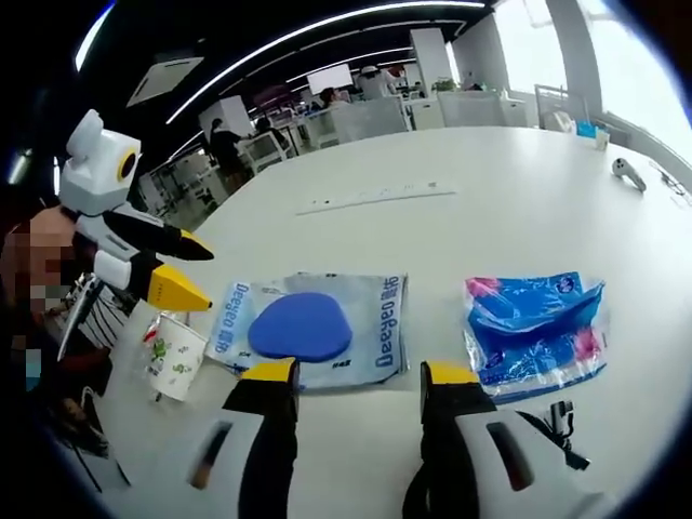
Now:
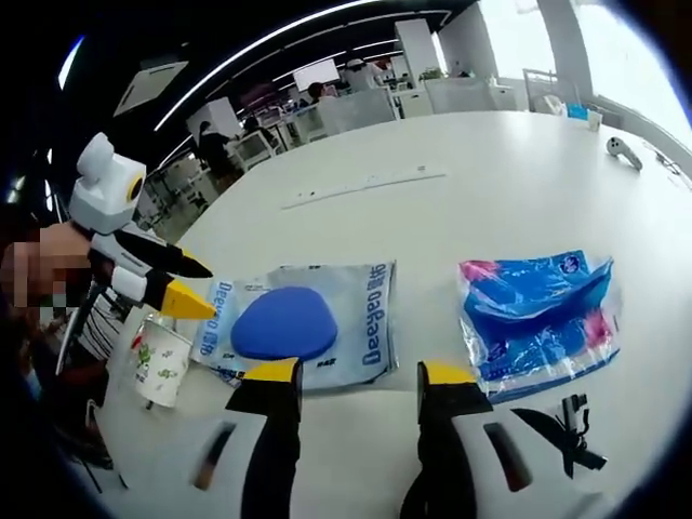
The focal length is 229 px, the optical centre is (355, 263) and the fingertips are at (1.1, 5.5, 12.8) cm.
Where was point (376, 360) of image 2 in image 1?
[389, 363]
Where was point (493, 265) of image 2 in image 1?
[495, 282]
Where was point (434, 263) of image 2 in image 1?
[442, 277]
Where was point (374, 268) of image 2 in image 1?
[388, 280]
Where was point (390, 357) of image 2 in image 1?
[402, 361]
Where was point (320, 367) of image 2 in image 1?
[335, 367]
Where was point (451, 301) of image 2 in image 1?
[456, 313]
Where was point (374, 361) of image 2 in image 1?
[387, 364]
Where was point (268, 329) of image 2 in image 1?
[284, 330]
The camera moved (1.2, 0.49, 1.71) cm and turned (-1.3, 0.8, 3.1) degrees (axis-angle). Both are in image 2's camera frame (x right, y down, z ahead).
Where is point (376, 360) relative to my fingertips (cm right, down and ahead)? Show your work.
In image 1: (389, 363)
Lens distortion: too large to triangulate
Depth by eye ≈ 13.7 cm
Right of the camera ≈ 1.4 cm
Down from the camera ≈ 6.2 cm
From the fingertips = (right, down, depth) - fingertips = (1.4, 6.2, 13.7) - (1.1, 5.5, 12.8) = (0.3, 0.7, 0.9) cm
Would the fingertips close on that exact spot? maybe
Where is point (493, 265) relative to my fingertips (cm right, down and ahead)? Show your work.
In image 1: (495, 282)
Lens distortion: too large to triangulate
Depth by eye ≈ 16.3 cm
Right of the camera ≈ 11.3 cm
Down from the camera ≈ 0.2 cm
From the fingertips = (right, down, depth) - fingertips = (11.3, 0.2, 16.3) - (1.1, 5.5, 12.8) = (10.2, -5.3, 3.5) cm
Would the fingertips close on that exact spot? no
